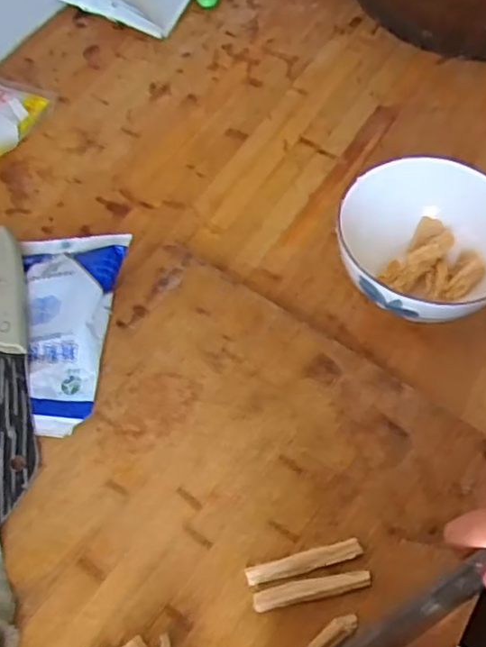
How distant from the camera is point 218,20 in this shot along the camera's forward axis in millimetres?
768

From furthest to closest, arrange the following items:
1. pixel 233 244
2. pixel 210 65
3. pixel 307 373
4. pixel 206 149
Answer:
pixel 210 65 > pixel 206 149 > pixel 233 244 > pixel 307 373

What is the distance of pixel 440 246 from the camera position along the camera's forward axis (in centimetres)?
55.6

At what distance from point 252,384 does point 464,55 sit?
17.54 inches

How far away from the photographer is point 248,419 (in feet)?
1.58

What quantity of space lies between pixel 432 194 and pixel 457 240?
0.143 ft

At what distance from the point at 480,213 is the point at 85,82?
16.59 inches

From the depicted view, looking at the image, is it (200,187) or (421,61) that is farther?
(421,61)

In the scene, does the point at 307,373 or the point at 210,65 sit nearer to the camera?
the point at 307,373

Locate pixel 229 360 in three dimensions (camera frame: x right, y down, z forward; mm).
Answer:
(-10, 29, 506)

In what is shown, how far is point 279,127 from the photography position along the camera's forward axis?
2.201ft

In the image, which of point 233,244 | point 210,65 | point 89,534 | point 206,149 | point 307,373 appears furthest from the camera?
point 210,65

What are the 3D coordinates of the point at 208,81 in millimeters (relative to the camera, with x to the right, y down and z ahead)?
(-35, -246, 709)

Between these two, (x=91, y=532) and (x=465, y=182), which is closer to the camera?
(x=91, y=532)

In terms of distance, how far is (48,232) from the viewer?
60.3 cm

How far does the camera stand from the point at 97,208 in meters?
0.62

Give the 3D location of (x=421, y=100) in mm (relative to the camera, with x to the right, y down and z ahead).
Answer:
(177, -220, 691)

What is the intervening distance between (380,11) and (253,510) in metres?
0.54

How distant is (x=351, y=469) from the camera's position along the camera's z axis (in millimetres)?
459

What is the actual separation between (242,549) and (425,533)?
4.79 inches

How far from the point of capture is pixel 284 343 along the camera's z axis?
1.687 feet

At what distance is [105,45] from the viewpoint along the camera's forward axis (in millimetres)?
741

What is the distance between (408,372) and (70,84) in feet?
1.50
